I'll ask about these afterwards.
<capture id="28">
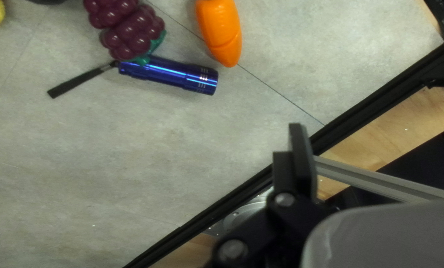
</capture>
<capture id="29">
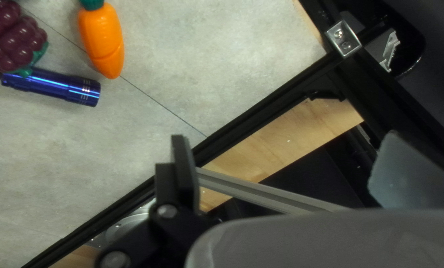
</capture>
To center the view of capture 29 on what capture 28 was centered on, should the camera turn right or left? left
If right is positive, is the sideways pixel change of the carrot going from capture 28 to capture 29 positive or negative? negative
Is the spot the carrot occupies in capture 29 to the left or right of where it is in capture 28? left
